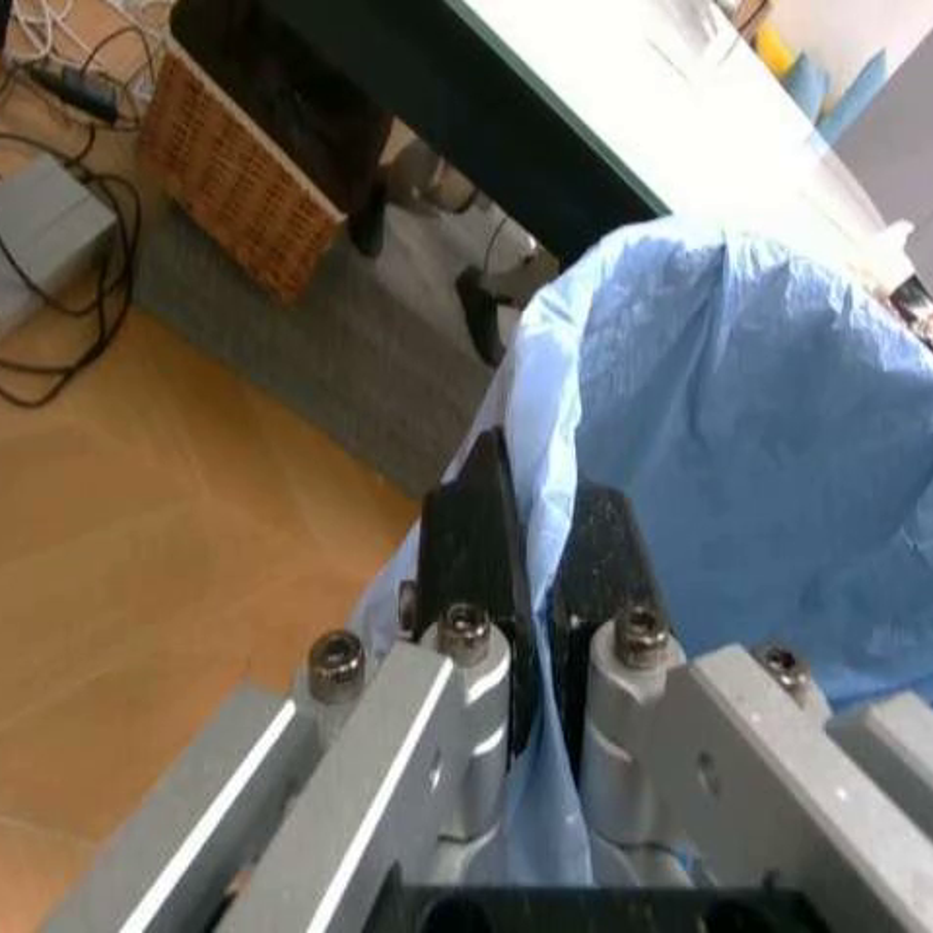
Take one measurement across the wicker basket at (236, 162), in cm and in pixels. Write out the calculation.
Physical size ~ 16.9 cm
Opposite edges: (187, 210), (266, 134)
Size in pixels = sqrt((266 - 187)**2 + (210 - 134)**2) = 110 px
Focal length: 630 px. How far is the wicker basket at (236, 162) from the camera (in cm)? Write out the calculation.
Distance from the camera = focal length * physical size / size in pixels = 630 * 16.9 / 110 = 96.8 cm
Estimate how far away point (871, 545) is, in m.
0.198
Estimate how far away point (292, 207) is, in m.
0.946
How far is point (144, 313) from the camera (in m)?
1.002
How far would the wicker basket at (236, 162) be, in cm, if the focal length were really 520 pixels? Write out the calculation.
Distance from the camera = focal length * physical size / size in pixels = 520 * 16.9 / 110 = 79.9 cm
